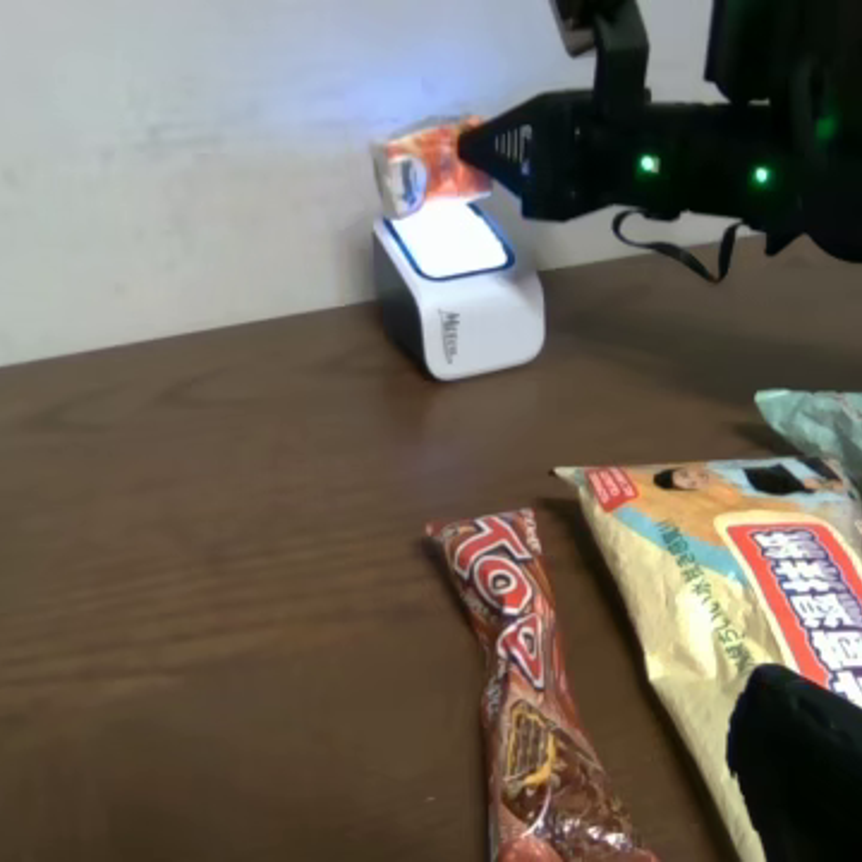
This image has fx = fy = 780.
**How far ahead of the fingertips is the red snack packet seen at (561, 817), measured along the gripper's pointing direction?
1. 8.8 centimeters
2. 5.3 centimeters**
1

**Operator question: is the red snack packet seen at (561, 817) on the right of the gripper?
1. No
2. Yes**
2

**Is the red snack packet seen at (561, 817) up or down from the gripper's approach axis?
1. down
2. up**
1

